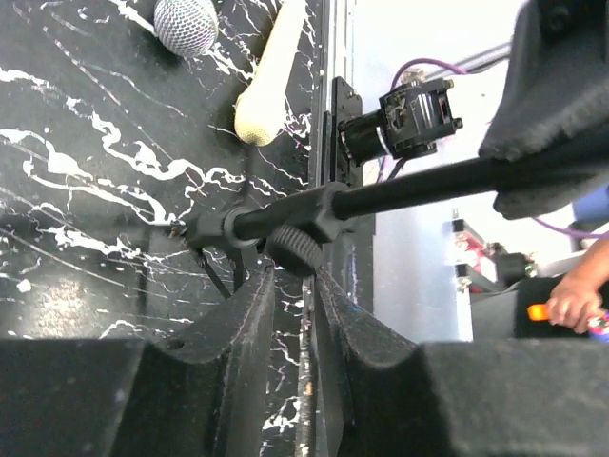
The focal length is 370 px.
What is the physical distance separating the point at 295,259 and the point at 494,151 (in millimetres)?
82

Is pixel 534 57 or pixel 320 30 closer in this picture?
pixel 534 57

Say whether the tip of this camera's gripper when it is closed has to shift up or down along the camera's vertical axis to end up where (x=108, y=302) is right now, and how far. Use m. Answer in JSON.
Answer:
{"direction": "down", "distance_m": 0.030}

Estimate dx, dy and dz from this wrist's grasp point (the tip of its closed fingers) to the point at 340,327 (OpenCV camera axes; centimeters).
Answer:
(1.2, 0.4, -6.2)

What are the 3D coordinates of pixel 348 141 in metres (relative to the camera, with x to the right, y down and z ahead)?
(0.069, -0.121, 0.503)

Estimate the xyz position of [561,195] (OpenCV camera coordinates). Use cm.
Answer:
(6.0, -0.8, 8.4)

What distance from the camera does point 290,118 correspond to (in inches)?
17.45

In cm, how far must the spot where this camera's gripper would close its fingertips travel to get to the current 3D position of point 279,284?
23.7

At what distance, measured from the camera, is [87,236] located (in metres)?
0.246

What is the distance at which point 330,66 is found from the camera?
54.9cm

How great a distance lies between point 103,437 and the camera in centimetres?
3.0

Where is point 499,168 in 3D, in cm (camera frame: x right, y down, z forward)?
(4.8, -1.5, 8.9)

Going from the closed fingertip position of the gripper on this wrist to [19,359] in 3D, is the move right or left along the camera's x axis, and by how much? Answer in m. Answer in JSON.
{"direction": "left", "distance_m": 0.023}

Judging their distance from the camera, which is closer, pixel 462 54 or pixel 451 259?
pixel 462 54

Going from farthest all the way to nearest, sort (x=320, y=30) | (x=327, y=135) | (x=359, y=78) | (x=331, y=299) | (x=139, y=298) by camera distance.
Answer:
(x=359, y=78), (x=320, y=30), (x=327, y=135), (x=139, y=298), (x=331, y=299)

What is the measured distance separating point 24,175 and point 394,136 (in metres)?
0.371

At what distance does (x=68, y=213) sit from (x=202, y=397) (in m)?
0.235

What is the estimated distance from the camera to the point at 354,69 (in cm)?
60.2

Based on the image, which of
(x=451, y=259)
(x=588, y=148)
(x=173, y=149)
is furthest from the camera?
(x=451, y=259)

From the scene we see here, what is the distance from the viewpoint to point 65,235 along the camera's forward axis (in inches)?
9.29

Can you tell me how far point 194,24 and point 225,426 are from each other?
31.2cm

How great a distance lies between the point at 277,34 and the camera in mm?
407

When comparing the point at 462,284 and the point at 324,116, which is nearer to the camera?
the point at 324,116

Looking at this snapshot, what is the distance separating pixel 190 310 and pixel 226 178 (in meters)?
0.126

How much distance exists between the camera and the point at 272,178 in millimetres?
401

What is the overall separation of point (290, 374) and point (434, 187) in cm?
31.4

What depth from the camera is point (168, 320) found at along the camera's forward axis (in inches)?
11.11
